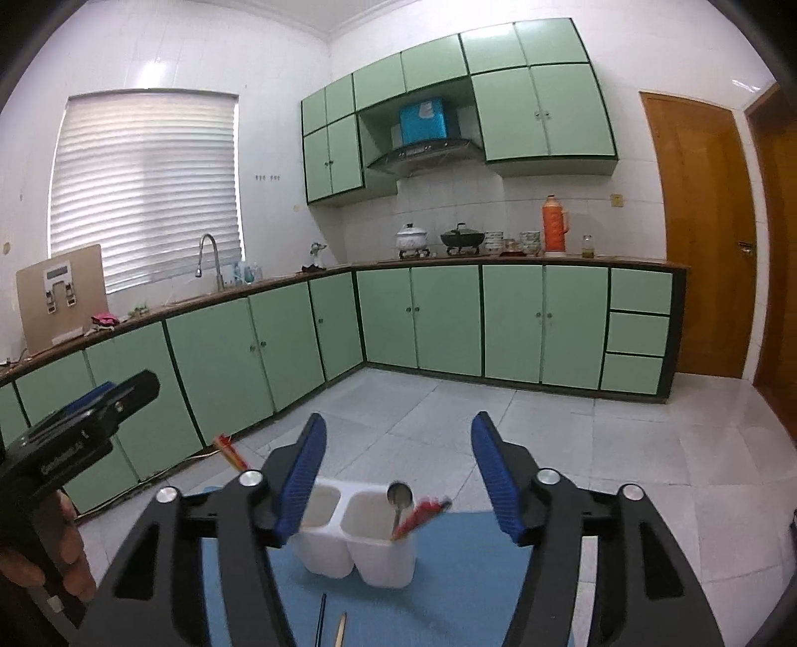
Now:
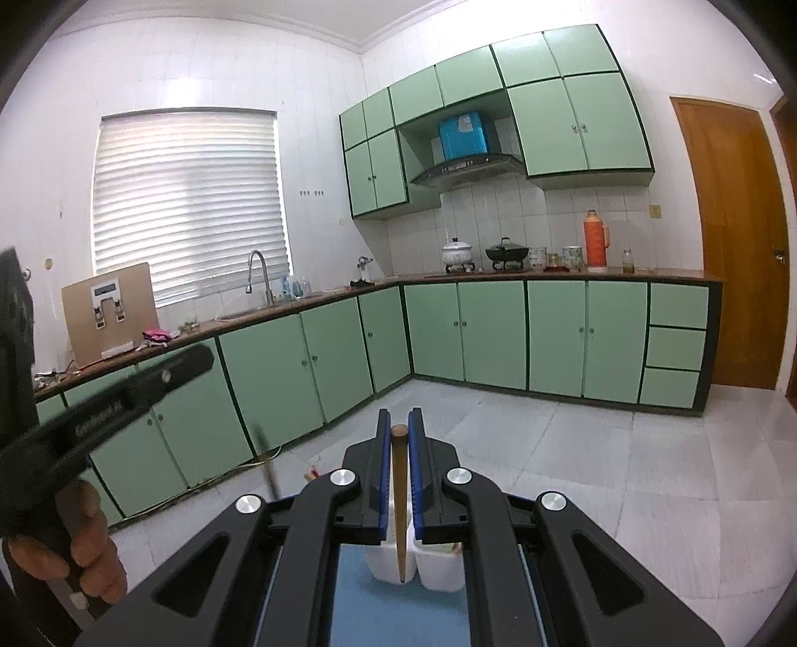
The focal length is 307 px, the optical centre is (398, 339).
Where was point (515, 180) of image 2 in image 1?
[474, 167]
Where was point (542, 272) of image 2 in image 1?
[498, 257]
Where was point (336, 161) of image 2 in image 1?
[294, 146]
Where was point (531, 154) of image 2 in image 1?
[490, 138]
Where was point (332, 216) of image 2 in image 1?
[286, 202]
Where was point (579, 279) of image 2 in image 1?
[536, 264]
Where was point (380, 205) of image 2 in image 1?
[335, 191]
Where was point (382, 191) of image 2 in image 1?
[338, 176]
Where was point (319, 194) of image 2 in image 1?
[275, 179]
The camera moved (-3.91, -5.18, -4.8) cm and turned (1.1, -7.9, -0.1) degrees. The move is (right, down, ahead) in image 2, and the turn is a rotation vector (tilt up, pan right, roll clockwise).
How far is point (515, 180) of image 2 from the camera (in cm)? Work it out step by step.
In image 1: (474, 167)
Lens distortion: too large to triangulate
Estimated depth ≈ 194.1 cm
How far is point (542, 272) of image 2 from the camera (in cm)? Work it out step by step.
In image 1: (498, 257)
Lens distortion: too large to triangulate
Estimated depth ≈ 158.8 cm
